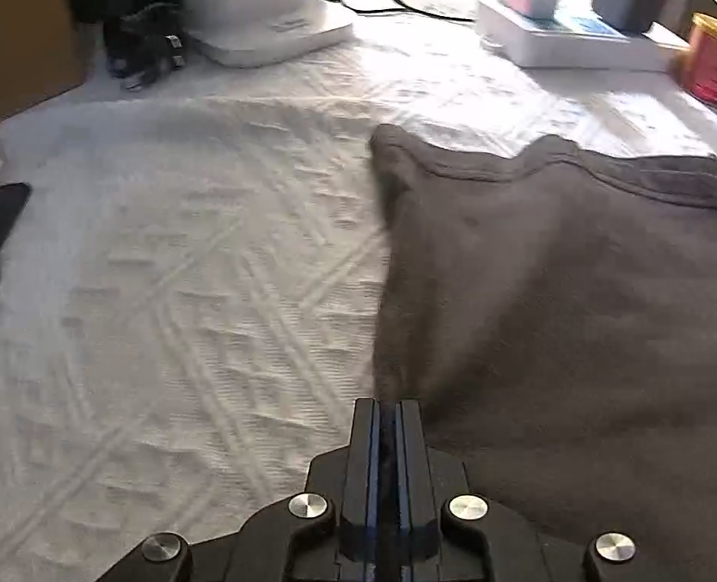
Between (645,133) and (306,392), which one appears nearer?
(306,392)

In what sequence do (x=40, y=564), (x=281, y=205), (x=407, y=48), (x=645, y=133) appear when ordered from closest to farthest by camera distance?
(x=40, y=564)
(x=281, y=205)
(x=645, y=133)
(x=407, y=48)

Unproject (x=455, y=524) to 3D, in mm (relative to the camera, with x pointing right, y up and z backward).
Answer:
(16, -40, -73)

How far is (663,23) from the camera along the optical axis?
32.5cm

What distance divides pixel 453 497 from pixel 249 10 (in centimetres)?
28.3

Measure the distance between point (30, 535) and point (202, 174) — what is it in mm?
158

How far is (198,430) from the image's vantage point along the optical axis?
0.13 metres

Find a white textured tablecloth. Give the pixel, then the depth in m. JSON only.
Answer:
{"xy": [176, 287], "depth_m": 0.162}

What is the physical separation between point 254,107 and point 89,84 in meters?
0.12

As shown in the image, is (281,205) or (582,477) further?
(281,205)

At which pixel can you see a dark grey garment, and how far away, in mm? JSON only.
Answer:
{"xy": [657, 325], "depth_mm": 142}

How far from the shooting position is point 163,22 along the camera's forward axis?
0.25 metres

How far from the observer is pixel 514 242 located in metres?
0.16

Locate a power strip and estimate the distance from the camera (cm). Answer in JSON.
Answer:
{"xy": [573, 39], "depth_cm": 25.4}

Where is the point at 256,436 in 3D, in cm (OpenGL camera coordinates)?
(-3.0, -4.3, -13.3)

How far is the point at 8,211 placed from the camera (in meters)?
0.17

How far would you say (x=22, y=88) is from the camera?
0.21 metres

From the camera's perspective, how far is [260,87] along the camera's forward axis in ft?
0.78

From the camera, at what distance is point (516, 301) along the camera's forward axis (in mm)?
144

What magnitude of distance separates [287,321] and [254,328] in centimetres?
1.1
